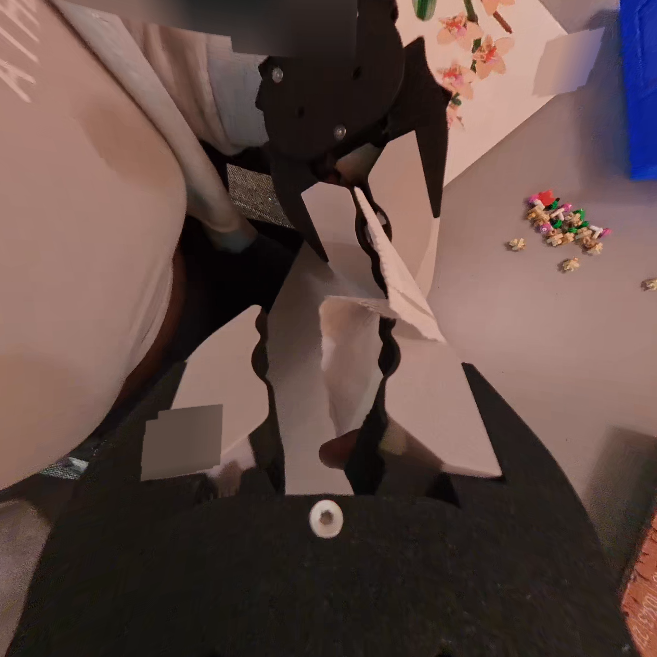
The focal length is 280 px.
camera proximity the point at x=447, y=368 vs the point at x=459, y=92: The point at x=447, y=368
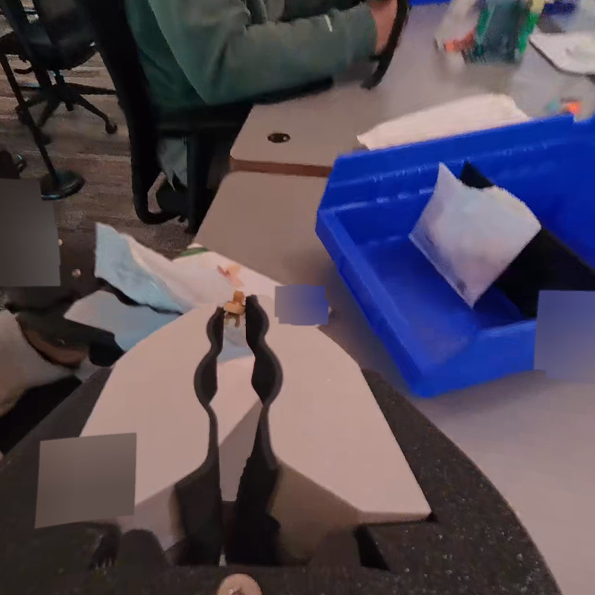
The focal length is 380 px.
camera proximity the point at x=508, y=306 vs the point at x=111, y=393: The point at x=111, y=393
